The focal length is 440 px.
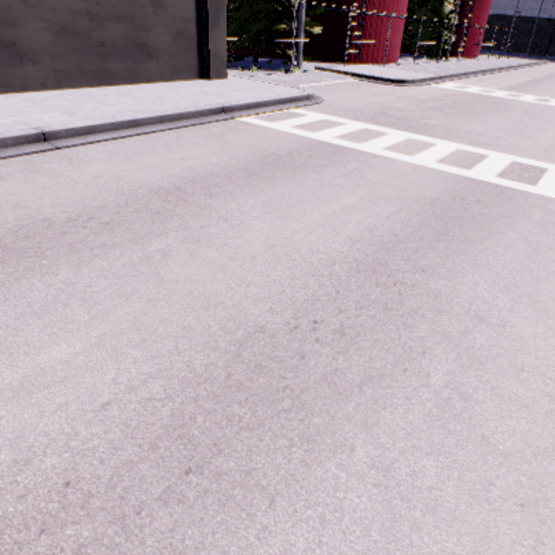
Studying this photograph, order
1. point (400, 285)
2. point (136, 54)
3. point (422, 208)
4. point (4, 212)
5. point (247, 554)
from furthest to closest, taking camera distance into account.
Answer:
1. point (136, 54)
2. point (422, 208)
3. point (4, 212)
4. point (400, 285)
5. point (247, 554)

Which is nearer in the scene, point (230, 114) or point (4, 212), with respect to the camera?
point (4, 212)

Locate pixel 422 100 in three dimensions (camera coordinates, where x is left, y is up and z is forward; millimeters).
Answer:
(-6120, 7389, 17848)

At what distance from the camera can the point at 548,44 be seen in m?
62.6

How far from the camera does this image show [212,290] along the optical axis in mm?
4936

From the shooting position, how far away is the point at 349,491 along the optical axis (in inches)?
114

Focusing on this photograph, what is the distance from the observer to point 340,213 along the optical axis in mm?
6989

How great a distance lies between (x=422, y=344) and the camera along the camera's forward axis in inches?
167

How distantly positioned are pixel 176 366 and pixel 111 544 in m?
1.49

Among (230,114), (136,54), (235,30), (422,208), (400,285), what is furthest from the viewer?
(235,30)

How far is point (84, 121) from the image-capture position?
9.94m

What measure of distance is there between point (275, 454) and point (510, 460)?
173cm

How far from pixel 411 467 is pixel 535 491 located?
2.81 ft

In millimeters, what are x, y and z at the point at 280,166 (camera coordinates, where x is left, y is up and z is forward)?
(-109, 2242, 8933)

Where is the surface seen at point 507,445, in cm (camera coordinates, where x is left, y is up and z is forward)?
(-177, -129, 322)

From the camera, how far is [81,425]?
3355mm

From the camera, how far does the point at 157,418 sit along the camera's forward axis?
342 centimetres

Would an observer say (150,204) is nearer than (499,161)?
Yes

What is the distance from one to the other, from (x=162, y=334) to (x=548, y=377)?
11.9 ft

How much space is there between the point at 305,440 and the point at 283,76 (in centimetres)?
2031

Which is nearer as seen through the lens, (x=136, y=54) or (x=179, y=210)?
(x=179, y=210)

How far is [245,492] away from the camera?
2.90m

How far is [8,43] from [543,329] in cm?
1350
